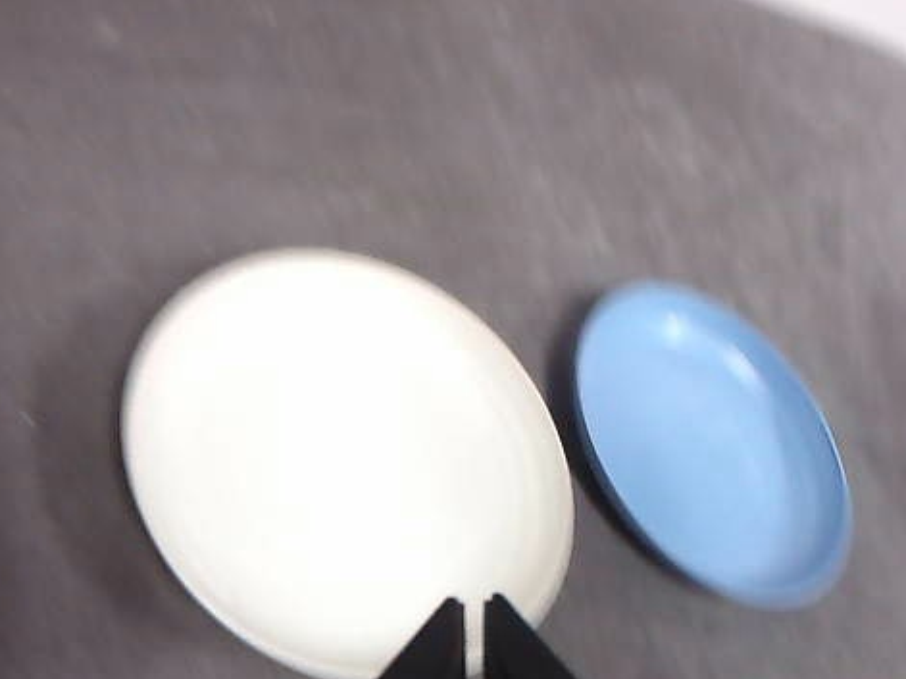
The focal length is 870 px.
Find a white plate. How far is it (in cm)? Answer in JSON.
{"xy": [343, 458], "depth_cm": 38.6}
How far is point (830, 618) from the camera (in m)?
0.51
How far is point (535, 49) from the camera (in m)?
0.64
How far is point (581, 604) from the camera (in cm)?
42.2
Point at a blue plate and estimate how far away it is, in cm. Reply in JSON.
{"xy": [706, 435], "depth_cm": 52.6}
